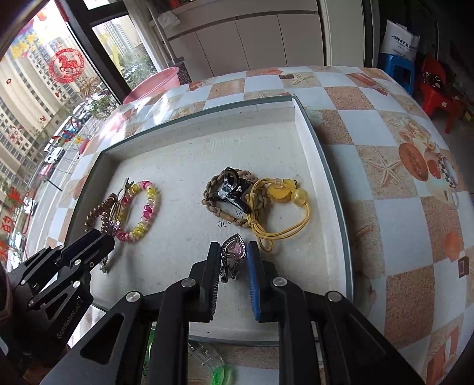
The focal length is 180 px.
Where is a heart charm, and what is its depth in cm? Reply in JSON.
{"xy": [233, 249], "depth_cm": 12.9}
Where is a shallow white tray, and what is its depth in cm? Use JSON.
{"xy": [267, 136], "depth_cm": 18.4}
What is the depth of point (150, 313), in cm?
6.1
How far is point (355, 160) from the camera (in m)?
0.145
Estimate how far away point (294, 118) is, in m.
0.181
